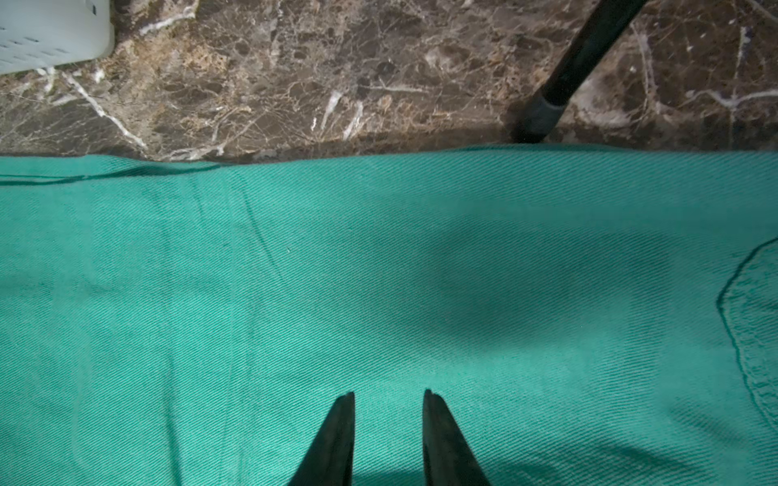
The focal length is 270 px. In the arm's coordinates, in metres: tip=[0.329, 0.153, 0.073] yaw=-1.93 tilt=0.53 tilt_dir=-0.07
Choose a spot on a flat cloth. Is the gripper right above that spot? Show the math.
Flat cloth: at (378, 273)
Where the gripper would land: (403, 350)
Offset right in the image ≈ -0.015 m
Offset up in the image ≈ 0.039 m
Image right, in the arm's axes = (cos(yaw), sin(yaw)) = (cos(-1.93), sin(-1.93)) = (-0.352, -0.936)
Image up, in the arm's axes = (-sin(yaw), cos(yaw)) = (0.936, -0.352)
Move = offset right * image right + offset up * image up = -0.015 * (-0.352, -0.936) + 0.039 * (0.936, -0.352) = (0.042, 0.000) m
New position = tip + move = (0.329, 0.153) + (0.042, 0.000) = (0.371, 0.153) m
Length of the move = sqrt(0.042^2 + 0.000^2) = 0.042 m
Lined up (within 0.02 m)? 0.042 >= 0.02, so no
